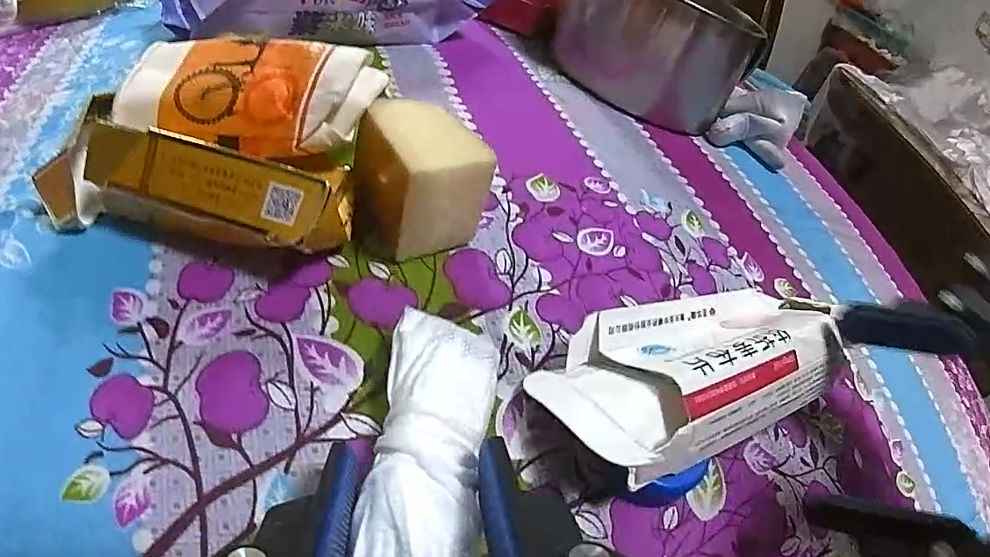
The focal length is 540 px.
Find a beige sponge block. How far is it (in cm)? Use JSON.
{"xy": [424, 180], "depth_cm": 15.4}
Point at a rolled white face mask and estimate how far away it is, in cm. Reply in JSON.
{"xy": [433, 444], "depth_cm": 11.3}
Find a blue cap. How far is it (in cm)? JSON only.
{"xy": [674, 484], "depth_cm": 13.6}
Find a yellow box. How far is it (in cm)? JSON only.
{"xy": [213, 189], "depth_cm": 14.8}
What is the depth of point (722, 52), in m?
0.257
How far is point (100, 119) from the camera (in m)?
0.150
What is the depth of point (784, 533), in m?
0.143
